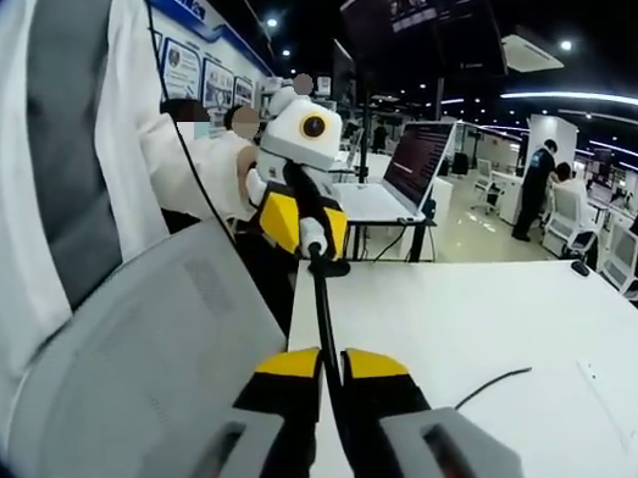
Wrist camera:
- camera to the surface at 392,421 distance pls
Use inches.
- about 2.1in
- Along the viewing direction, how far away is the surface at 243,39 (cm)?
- about 260.4cm
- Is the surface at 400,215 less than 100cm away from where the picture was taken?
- yes
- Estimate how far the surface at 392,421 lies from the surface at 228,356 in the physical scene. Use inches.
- about 11.1in
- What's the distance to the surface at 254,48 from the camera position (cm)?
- about 294.1cm
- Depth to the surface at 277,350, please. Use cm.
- about 38.8cm
